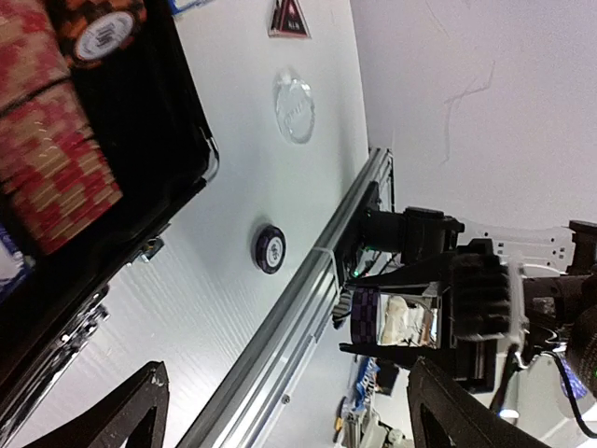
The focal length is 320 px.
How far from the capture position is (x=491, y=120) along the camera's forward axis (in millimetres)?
458

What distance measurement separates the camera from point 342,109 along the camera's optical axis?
41.3 cm

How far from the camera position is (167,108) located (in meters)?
0.136

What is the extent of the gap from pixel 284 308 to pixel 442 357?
181 mm

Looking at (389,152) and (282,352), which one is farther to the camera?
(389,152)

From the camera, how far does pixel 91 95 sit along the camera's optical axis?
0.112 metres

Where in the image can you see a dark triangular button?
(290,17)

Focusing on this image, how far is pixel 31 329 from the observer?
3.03 inches

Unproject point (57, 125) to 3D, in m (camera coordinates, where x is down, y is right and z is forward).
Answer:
(-0.028, -0.070, 0.076)

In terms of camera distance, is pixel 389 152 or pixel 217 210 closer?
pixel 217 210

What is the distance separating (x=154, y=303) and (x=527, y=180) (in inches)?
24.72

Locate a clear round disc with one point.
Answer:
(294, 105)

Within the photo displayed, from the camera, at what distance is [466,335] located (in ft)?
0.346

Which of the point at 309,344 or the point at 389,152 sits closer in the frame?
the point at 309,344

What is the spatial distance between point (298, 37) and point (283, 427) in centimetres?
43.1

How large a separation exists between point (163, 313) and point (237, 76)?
0.172 meters

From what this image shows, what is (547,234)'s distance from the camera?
14.07 inches

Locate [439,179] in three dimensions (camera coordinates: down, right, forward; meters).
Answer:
(-0.076, 0.293, 0.570)

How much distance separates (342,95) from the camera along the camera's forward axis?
1.334ft

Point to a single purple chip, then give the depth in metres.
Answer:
[271,248], 0.271 metres
